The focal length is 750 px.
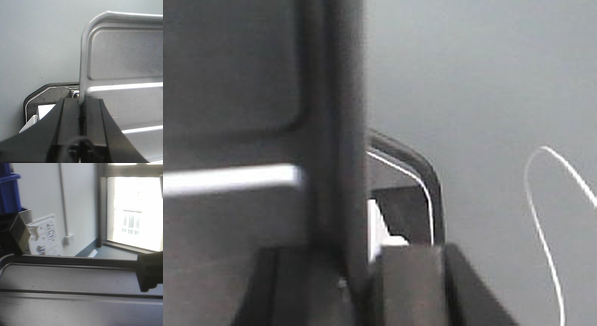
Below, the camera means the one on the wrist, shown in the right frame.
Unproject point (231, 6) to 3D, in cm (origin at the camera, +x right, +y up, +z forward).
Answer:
(-2.0, 2.2, 10.2)

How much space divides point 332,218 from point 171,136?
2.7 cm

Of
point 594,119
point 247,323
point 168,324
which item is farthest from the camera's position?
point 594,119

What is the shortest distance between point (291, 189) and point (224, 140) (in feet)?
0.042

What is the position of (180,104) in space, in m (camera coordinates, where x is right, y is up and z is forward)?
(-0.029, 0.008, 0.108)

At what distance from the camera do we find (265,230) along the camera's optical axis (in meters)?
0.118

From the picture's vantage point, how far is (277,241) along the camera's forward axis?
11.8cm

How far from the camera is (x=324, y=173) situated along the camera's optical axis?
4.53 inches

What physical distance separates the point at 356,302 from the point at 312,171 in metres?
0.021

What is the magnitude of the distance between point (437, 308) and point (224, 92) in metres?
0.042

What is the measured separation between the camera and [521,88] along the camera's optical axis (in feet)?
3.277

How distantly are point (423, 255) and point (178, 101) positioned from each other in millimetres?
42

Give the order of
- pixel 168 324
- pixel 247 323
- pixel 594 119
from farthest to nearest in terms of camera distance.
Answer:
pixel 594 119, pixel 168 324, pixel 247 323

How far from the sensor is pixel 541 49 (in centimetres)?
95.9

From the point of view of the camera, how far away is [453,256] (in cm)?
11.1

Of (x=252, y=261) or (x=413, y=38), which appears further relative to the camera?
(x=413, y=38)

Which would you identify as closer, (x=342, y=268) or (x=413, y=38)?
(x=342, y=268)

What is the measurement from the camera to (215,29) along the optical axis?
0.338 ft

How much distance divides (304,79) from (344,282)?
1.16 inches

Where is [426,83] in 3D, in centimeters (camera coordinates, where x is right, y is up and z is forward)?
(6.4, 11.0, 103.6)

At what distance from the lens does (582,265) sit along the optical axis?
3.946 ft

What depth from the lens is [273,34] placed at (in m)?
0.105

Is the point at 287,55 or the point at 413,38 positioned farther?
the point at 413,38
